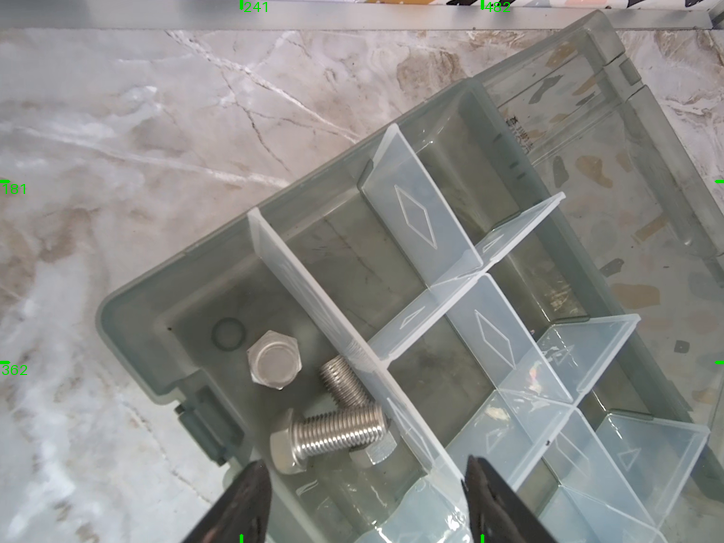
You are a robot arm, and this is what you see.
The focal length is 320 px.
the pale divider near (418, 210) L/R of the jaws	right
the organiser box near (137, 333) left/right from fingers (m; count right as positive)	-0.080
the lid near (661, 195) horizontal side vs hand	right
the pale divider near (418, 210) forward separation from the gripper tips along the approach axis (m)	0.095
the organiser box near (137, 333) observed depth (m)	0.112
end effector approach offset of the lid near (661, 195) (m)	0.219
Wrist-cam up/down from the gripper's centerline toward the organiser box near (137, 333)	up
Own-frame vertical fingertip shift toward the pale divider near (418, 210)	up
